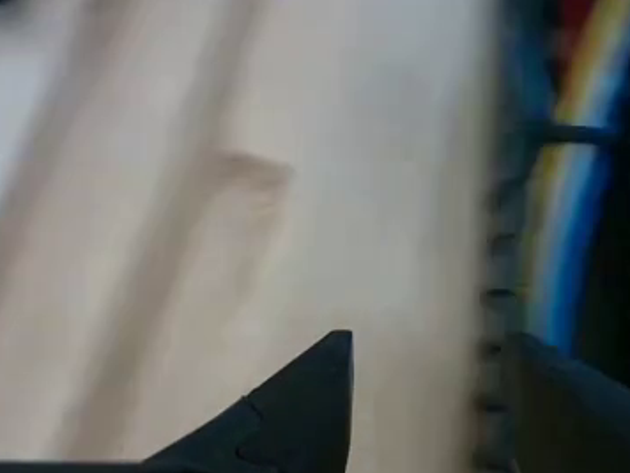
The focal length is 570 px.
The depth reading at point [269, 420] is 70 mm.
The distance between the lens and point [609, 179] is 155 mm.
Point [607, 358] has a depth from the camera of 149 mm.
